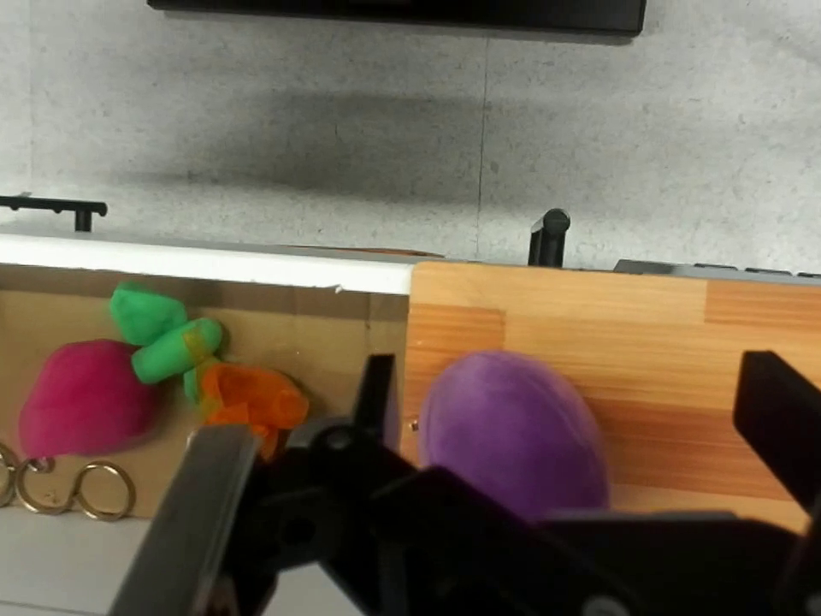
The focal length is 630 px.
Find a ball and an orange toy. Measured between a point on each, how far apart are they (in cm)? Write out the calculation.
Ball: at (513, 427), depth ≈ 18.7 cm
Orange toy: at (254, 399), depth ≈ 31.6 cm
Difference across the image ≈ 12.0 cm
Depth difference = 31.6 - 18.7 = 12.9 cm
Distance = sqrt(difference across the image^2 + depth difference^2) = sqrt(12.0^2 + 12.9^2) = 17.6 cm
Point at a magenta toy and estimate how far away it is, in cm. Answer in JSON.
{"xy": [91, 399], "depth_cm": 31.1}
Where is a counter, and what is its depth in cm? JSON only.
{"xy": [663, 358], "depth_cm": 23.0}
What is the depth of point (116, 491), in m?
0.365
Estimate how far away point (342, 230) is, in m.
0.846
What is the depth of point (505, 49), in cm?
79.4
